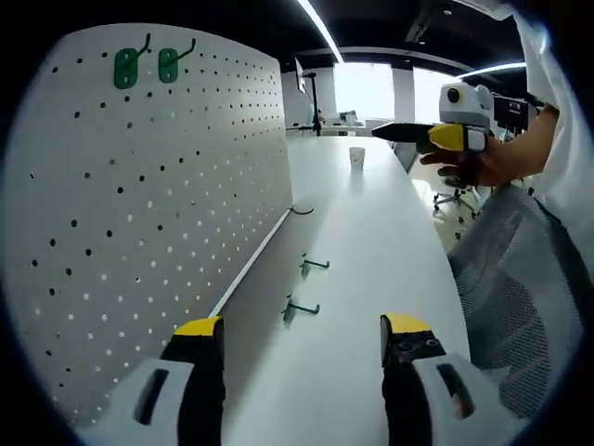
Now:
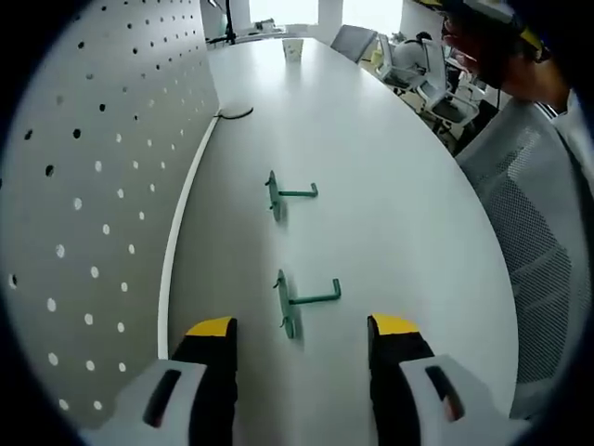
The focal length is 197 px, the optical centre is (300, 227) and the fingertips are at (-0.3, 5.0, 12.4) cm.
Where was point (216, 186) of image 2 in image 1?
[270, 260]
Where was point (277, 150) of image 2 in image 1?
[318, 240]
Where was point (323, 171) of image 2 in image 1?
[342, 255]
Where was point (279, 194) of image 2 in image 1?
[307, 262]
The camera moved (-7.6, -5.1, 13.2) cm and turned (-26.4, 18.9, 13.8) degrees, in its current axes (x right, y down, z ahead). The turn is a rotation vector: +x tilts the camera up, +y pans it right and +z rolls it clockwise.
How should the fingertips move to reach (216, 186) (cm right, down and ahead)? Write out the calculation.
Match in image 1: (270, 260)
Lens distortion: too large to triangulate
Estimated depth ≈ 18.1 cm
Right of the camera ≈ -8.3 cm
Down from the camera ≈ -4.1 cm
Offset = (right, down, depth) − fingertips = (-8.3, -4.1, 18.1) − (-0.3, 5.0, 12.4) = (-8.0, -9.1, 5.7) cm
Between the fingers? no
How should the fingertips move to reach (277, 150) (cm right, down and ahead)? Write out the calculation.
Match in image 1: (318, 240)
Lens distortion: small
Without the rotation = (318, 240) rotated by (26.4, -18.9, -13.8) degrees = (241, 147)
Disparity in x = 241 − 277 = -36 px
Pixels from centre = 241 − 300 = -59 px
Depth = (focal length × move right − pixels from centre × move ahead) / disparity = (197 × (-7.6) − (-59) × 13.2) / (-36) = (-1497.2 − (-778.8)) / (-36) = -718.4 / (-36) = 20.0 cm
Right of the camera ≈ -2.4 cm
Down from the camera ≈ -8.2 cm
Offset = (right, down, depth) − fingertips = (-2.4, -8.2, 20.0) − (-0.3, 5.0, 12.4) = (-2.1, -13.2, 7.6) cm
Between the fingers? no
